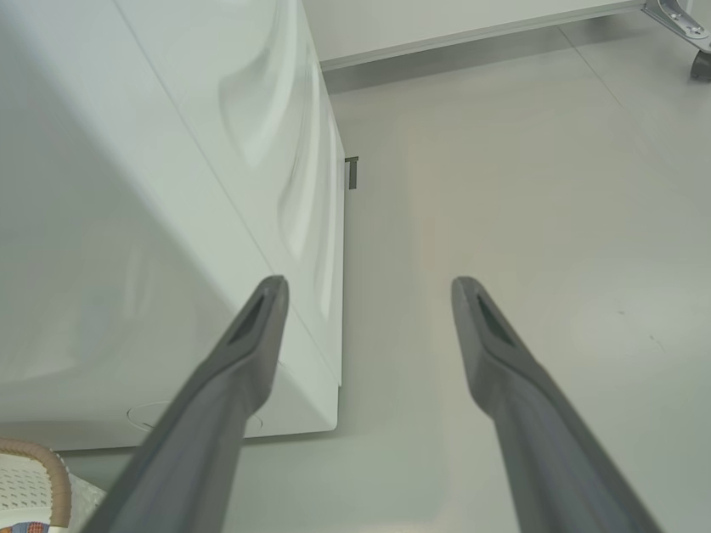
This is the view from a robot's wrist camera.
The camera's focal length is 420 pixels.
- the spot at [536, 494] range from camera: 6.0 centimetres
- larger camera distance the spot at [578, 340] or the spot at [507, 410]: the spot at [578, 340]
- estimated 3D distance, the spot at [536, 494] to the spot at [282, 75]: 38.1 centimetres
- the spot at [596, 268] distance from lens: 46.7 centimetres
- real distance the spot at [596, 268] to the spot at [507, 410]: 46.0 centimetres
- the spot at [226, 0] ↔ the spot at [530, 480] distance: 30.6 centimetres
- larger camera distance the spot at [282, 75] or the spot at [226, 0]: the spot at [282, 75]
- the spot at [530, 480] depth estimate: 6.3 centimetres
